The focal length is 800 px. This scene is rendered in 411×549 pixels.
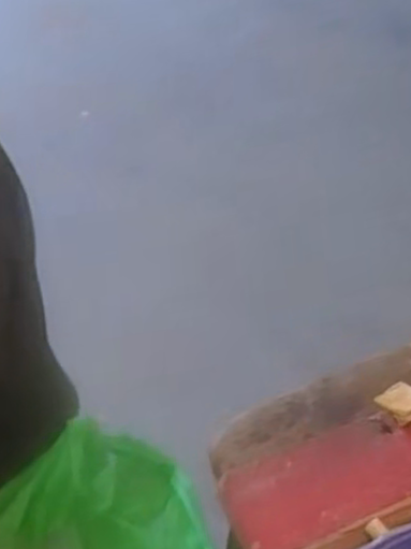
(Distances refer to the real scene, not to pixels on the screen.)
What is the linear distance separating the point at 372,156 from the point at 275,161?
0.14 meters

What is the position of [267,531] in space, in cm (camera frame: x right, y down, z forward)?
(2.1, 8.7, 28.9)

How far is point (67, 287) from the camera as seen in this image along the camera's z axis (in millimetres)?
1173

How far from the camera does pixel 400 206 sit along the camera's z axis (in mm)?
1126

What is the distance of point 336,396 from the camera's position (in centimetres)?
34.2

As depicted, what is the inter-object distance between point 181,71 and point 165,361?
1.494 feet

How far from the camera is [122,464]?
1.438 feet

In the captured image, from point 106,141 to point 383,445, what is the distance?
0.90m

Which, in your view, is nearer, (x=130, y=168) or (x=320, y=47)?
(x=130, y=168)

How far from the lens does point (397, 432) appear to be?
31.9 cm

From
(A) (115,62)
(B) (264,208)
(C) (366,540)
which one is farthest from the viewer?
(A) (115,62)

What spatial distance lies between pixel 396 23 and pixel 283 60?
1.012 ft

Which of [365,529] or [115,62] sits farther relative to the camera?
[115,62]

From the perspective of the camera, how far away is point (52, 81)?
4.121ft

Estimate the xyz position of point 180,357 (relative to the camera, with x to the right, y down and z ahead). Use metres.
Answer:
(-0.036, 0.117, 1.180)

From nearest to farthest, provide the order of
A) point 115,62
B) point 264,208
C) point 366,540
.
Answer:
point 366,540
point 264,208
point 115,62

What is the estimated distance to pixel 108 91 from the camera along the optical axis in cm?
122.8

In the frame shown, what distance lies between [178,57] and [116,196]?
299mm

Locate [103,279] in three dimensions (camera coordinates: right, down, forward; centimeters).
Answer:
(-14.8, 0.6, 116.7)

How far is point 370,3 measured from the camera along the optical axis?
4.979 ft

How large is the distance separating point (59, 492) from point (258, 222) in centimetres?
76.7

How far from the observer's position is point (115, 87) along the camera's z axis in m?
1.24

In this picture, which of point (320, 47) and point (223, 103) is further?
point (320, 47)
